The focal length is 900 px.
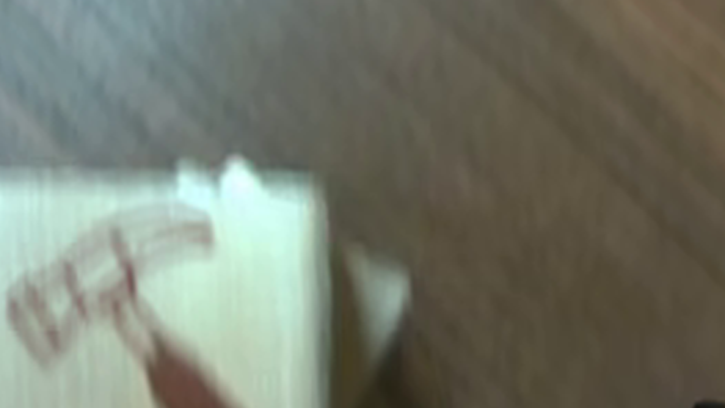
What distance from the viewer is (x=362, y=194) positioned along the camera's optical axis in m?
0.165

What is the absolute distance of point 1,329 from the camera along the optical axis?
72 mm

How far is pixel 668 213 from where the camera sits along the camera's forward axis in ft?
0.548

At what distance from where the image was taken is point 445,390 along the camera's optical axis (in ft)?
0.538

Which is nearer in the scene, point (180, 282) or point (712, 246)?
point (180, 282)

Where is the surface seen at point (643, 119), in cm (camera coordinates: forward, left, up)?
(16.8, -5.0, 1.5)

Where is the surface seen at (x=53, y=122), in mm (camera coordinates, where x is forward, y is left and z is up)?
(163, 58, 15)

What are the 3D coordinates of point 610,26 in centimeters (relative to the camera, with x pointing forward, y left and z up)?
(16.8, -4.5, 3.3)

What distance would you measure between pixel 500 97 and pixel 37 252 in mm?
110

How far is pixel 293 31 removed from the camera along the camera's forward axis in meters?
0.166

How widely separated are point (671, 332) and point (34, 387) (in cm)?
12.3

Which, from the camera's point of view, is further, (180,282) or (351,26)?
(351,26)

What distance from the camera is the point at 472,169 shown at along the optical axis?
0.544 feet

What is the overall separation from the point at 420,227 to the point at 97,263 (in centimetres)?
9.7

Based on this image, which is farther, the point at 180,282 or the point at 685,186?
the point at 685,186

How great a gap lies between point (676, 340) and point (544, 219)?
0.030 meters

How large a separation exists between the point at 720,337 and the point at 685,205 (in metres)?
0.023

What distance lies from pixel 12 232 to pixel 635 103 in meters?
0.125

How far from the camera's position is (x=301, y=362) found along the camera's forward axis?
0.075 metres

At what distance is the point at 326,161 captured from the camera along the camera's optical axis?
0.541 feet

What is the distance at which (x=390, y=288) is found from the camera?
0.164 meters
